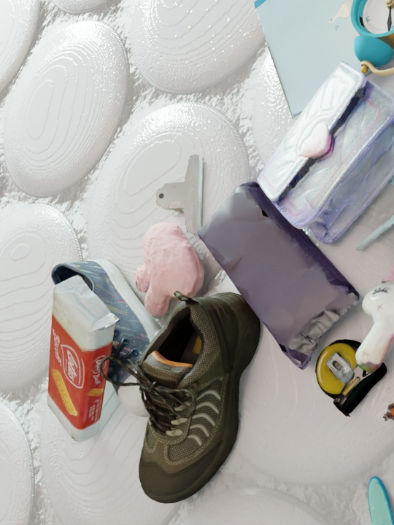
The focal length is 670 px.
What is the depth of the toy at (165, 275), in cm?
79.2
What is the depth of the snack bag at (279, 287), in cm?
70.1
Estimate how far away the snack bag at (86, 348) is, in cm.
76.0
